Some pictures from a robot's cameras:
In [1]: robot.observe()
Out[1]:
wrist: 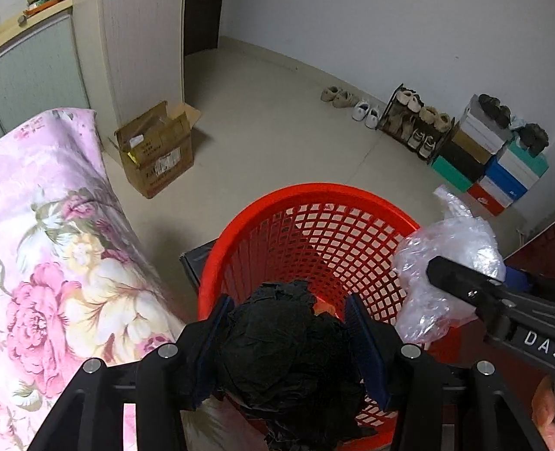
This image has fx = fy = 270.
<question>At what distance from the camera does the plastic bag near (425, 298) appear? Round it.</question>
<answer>Approx. 14 centimetres</answer>
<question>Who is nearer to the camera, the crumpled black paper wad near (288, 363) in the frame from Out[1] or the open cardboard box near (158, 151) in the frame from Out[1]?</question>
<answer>The crumpled black paper wad</answer>
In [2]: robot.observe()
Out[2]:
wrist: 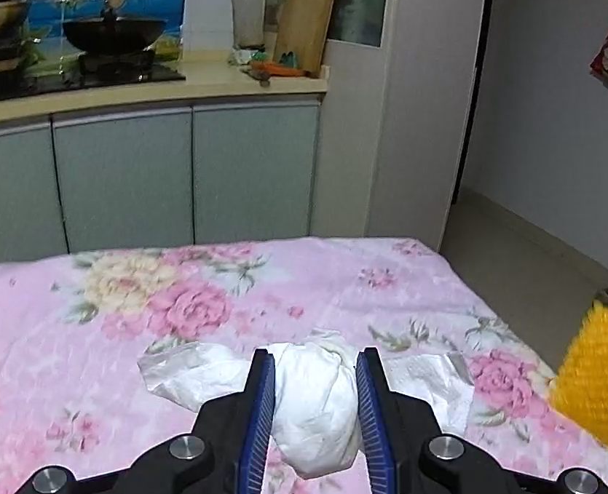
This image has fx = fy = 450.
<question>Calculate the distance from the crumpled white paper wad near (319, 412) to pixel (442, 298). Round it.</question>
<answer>Approx. 40 centimetres</answer>
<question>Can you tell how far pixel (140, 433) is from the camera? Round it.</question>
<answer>Approx. 29 centimetres</answer>
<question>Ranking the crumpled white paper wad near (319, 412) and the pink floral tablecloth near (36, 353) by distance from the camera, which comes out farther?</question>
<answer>The pink floral tablecloth</answer>
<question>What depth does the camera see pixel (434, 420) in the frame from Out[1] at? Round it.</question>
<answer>Approx. 4 centimetres</answer>
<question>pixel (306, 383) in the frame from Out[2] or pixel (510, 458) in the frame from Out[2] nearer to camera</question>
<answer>Pixel (306, 383) in the frame from Out[2]</answer>
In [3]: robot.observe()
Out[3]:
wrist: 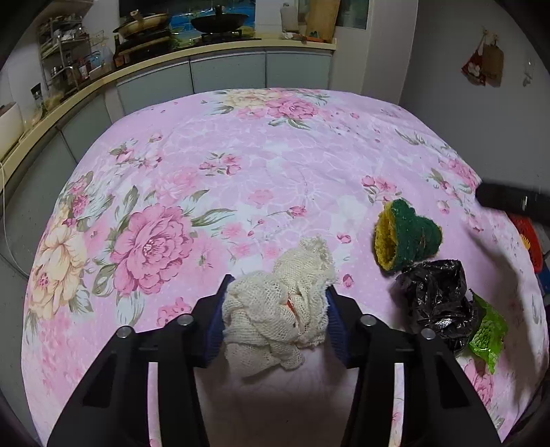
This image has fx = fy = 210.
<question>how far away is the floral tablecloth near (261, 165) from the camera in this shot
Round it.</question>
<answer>Approx. 20 centimetres</answer>
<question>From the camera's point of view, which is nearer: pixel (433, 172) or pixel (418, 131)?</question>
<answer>Pixel (433, 172)</answer>
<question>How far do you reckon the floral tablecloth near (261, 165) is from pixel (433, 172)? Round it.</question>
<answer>Approx. 22 centimetres</answer>
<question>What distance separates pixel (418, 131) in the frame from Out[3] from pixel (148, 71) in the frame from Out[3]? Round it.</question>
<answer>Approx. 103 centimetres</answer>
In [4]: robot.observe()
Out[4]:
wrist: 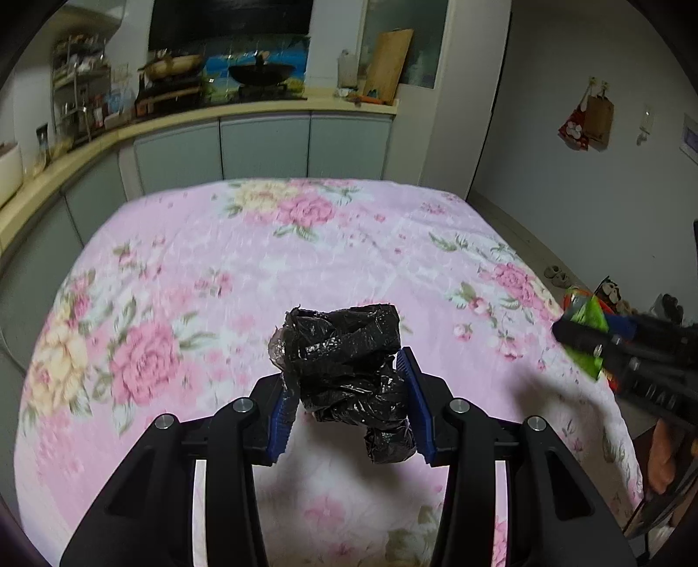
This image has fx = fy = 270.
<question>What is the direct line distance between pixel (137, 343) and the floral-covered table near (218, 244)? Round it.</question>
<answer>Approx. 15 centimetres</answer>
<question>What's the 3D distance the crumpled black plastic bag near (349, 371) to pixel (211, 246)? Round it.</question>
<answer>Approx. 26 centimetres</answer>
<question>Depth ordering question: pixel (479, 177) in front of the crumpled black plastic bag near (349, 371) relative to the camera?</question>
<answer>Nope</answer>
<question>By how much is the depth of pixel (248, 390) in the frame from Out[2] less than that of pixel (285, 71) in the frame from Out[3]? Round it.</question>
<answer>77 centimetres</answer>
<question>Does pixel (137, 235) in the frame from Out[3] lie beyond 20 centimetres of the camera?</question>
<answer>Nope</answer>
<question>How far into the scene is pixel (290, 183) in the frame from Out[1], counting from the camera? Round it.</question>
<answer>Approx. 112 centimetres</answer>
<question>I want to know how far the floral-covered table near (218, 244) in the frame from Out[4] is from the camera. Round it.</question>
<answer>Approx. 28 centimetres</answer>
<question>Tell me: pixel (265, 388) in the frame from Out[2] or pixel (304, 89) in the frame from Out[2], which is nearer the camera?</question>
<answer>Pixel (265, 388) in the frame from Out[2]</answer>
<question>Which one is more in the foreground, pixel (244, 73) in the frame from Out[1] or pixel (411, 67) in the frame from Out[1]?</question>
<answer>Pixel (411, 67) in the frame from Out[1]</answer>
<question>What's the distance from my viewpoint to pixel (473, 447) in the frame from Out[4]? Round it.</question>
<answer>Approx. 6 centimetres</answer>
